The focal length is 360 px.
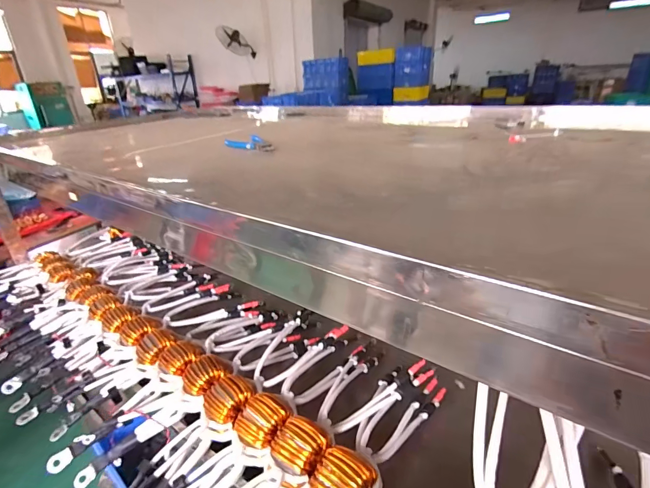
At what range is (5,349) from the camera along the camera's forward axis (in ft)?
2.366

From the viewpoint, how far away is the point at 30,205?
2060mm

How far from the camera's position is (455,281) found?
18.4 centimetres

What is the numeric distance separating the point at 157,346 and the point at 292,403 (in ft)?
0.895

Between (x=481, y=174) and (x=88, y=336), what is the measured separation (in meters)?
0.756

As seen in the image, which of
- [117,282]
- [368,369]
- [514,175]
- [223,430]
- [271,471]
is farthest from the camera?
[117,282]

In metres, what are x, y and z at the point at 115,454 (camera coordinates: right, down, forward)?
(-0.321, 0.320, 0.531)

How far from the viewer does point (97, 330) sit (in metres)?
0.706

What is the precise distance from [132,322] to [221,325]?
17.2 cm

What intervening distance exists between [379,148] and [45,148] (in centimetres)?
71.3

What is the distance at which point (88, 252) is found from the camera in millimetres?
1035

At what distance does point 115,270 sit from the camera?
91.9 centimetres

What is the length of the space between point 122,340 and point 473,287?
0.702m

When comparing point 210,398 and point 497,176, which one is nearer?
point 497,176

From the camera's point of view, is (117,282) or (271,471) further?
(117,282)

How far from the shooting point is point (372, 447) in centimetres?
48.9

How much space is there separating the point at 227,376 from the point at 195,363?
0.213 feet

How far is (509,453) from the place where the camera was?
335 mm

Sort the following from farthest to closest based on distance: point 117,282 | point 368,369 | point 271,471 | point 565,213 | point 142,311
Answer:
1. point 117,282
2. point 142,311
3. point 368,369
4. point 271,471
5. point 565,213

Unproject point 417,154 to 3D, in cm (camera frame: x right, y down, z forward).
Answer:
(12.8, -12.7, 52.6)

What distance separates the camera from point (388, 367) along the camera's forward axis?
67.7 cm

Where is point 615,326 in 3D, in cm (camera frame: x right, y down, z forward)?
(11.3, 3.2, 15.2)

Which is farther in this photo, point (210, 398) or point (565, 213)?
point (210, 398)
